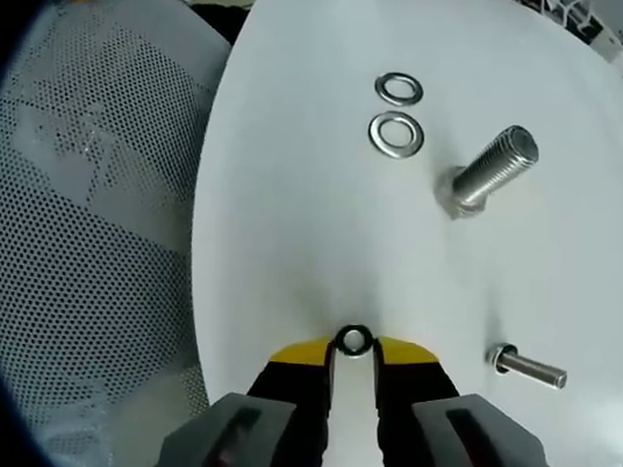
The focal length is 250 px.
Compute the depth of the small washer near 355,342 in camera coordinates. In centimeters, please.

12.1 centimeters.

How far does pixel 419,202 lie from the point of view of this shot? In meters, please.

0.132 meters.

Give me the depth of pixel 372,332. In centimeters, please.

12.2 centimeters.

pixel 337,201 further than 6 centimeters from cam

Yes.

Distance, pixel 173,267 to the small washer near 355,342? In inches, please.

5.3 inches.

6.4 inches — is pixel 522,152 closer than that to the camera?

Yes.

